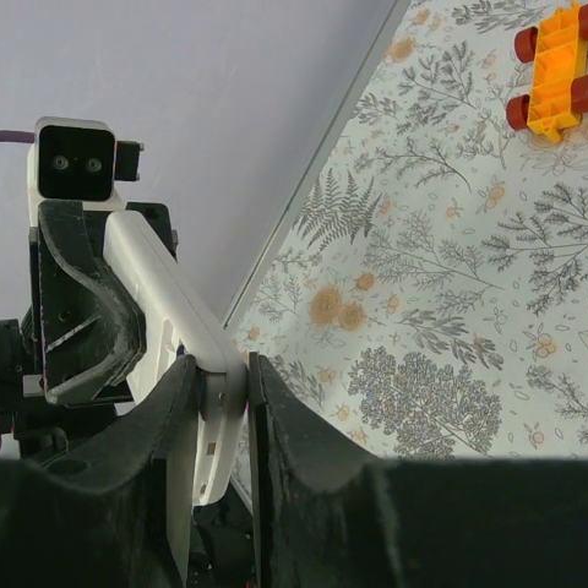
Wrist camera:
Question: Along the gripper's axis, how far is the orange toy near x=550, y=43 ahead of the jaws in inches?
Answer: About 13.9 inches.

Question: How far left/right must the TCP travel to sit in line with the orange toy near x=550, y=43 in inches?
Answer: 10.4 inches to the right.

